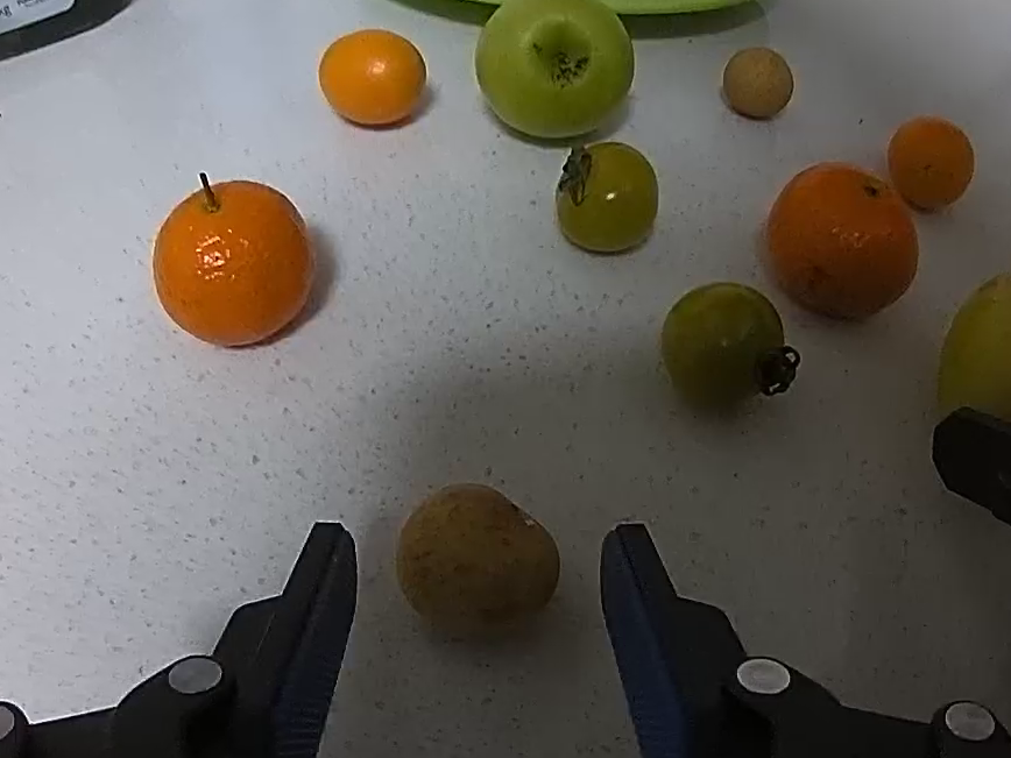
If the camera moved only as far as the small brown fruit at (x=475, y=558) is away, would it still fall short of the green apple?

yes

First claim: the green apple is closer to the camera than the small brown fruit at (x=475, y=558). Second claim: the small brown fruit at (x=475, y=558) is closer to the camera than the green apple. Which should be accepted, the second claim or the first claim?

the second claim

